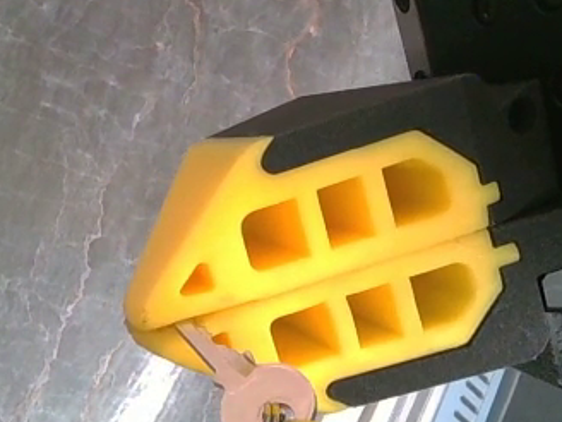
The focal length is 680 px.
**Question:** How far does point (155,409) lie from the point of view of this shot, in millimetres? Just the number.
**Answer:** 314

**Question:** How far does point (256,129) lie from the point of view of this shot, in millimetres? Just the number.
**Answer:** 115

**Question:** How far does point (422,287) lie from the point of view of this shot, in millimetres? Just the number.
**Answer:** 124

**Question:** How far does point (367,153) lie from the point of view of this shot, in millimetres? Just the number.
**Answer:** 108

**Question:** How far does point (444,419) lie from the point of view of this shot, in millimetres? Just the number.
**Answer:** 417

